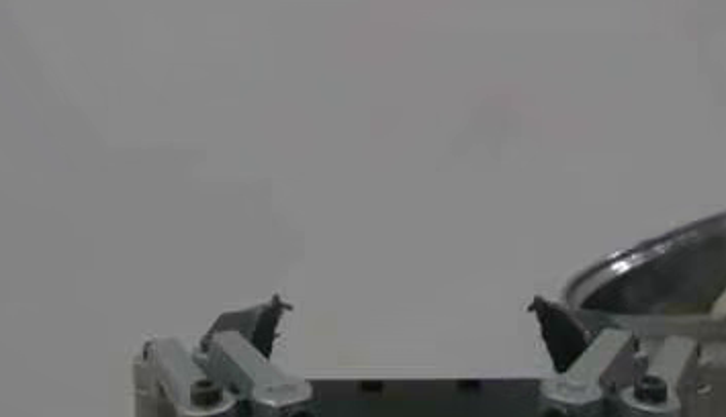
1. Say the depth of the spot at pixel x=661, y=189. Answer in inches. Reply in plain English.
26.7 inches from the camera.
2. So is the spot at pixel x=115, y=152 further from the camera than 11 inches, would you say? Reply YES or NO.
YES.
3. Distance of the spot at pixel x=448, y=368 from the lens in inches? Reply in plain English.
I'd say 25.0 inches.
